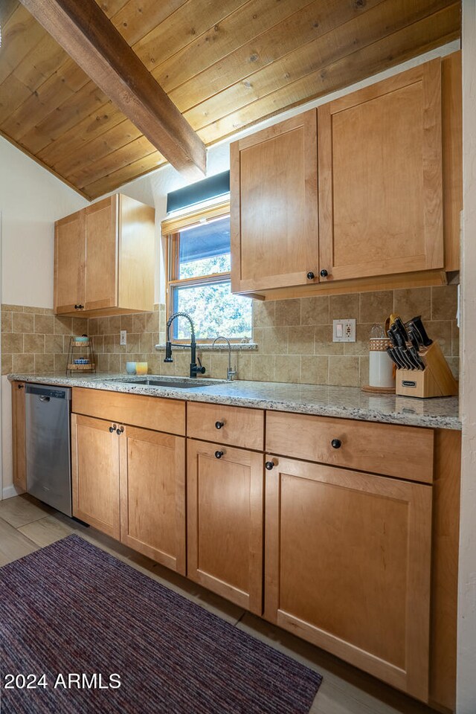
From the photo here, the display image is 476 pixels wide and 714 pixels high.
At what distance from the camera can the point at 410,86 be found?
1.29 metres

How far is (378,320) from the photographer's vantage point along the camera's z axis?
5.48 ft

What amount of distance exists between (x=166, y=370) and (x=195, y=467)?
1179 millimetres

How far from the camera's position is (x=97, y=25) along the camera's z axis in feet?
5.44

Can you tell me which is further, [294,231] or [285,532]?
[294,231]

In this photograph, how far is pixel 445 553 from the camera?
0.98m

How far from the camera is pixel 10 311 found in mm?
2650

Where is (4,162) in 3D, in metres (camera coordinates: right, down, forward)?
(-1.78, -1.48, 2.61)

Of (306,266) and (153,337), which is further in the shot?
(153,337)

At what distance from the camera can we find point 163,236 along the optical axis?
105 inches

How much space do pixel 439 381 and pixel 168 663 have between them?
1.43m

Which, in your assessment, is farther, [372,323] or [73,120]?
[73,120]

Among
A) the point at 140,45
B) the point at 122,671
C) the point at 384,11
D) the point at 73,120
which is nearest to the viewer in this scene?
the point at 122,671

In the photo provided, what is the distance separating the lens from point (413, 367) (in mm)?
1275

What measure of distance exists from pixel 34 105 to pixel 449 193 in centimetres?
267

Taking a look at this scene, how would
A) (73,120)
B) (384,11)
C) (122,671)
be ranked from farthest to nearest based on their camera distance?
(73,120)
(384,11)
(122,671)

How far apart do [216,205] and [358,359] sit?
142cm

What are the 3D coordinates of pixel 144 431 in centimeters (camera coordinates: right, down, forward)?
(-46, 37, 170)

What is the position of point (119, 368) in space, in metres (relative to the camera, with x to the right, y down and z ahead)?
(-1.00, 0.10, 2.89)

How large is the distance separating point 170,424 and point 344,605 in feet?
3.14

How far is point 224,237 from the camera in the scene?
7.86 feet

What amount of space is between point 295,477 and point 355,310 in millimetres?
923

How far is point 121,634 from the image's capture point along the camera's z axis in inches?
54.0
